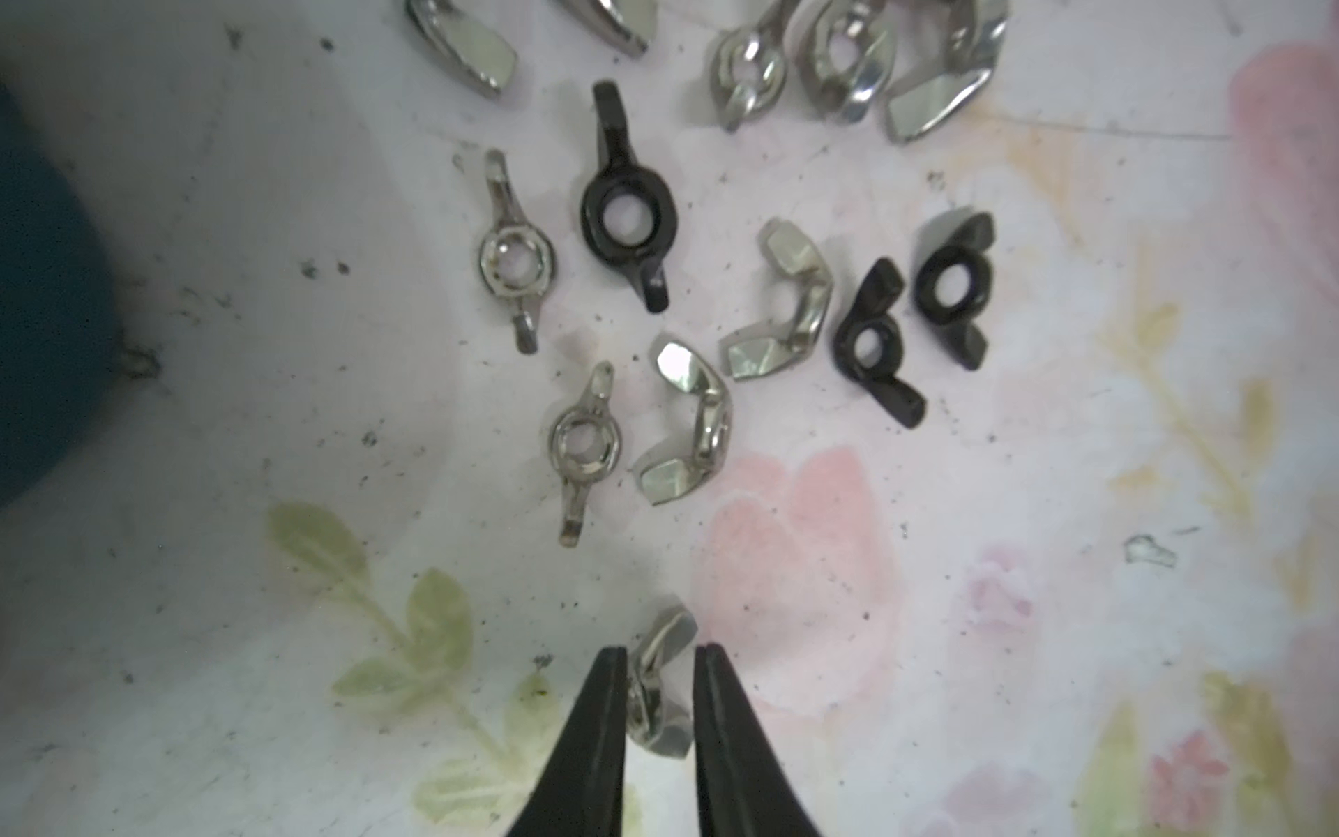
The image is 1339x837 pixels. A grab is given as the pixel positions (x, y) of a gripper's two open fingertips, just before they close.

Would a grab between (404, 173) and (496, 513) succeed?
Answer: No

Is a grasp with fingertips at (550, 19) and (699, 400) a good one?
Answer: Yes

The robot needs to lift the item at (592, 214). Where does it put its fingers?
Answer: [[515, 5], [725, 409]]

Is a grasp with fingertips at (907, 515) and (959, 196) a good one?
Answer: No

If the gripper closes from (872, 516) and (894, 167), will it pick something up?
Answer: Yes

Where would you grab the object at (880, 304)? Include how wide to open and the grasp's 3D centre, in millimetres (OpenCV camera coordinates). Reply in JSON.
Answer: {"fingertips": [[845, 218], [898, 465]], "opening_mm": 56, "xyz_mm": [49, -14, 110]}

